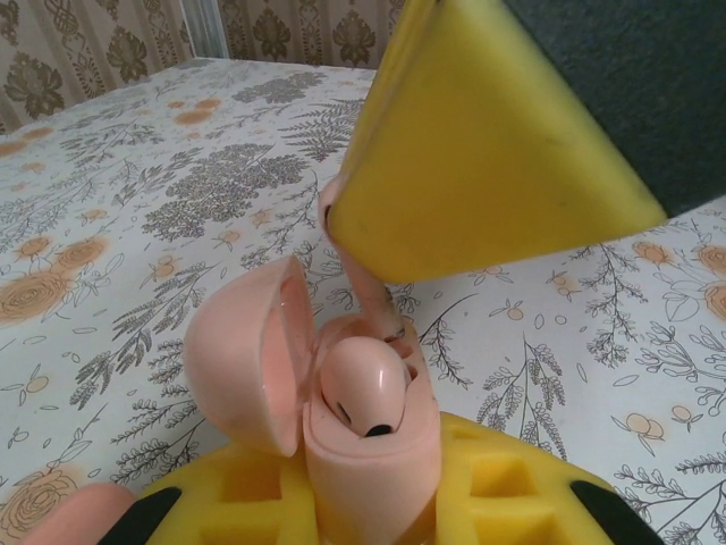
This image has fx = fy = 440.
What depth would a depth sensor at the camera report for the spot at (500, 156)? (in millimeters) 48
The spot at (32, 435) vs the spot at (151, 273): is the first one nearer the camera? yes
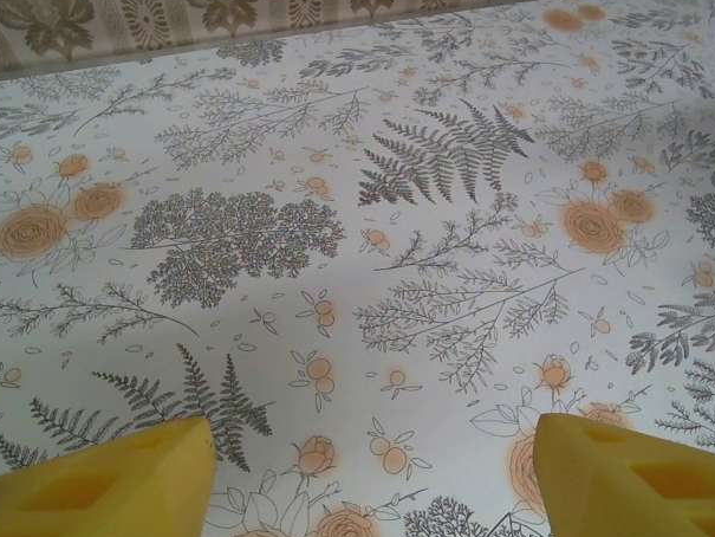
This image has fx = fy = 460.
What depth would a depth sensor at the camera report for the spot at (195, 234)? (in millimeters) 292
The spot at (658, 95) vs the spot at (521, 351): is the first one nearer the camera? no
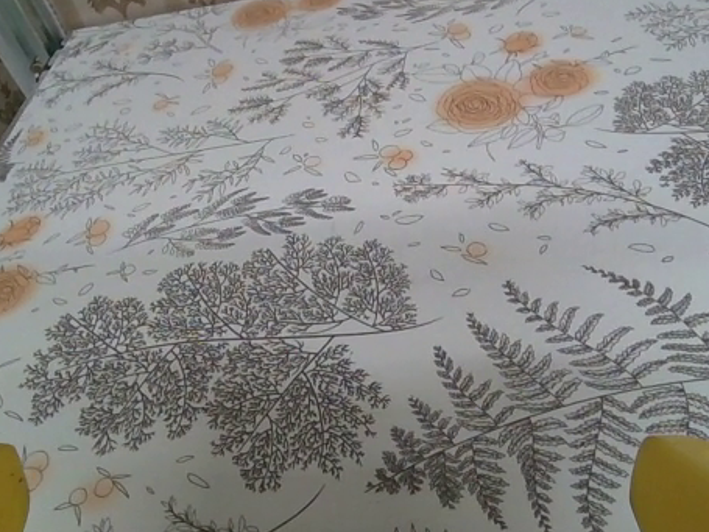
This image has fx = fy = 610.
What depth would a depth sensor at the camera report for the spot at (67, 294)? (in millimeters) 261
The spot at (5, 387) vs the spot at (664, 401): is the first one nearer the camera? no
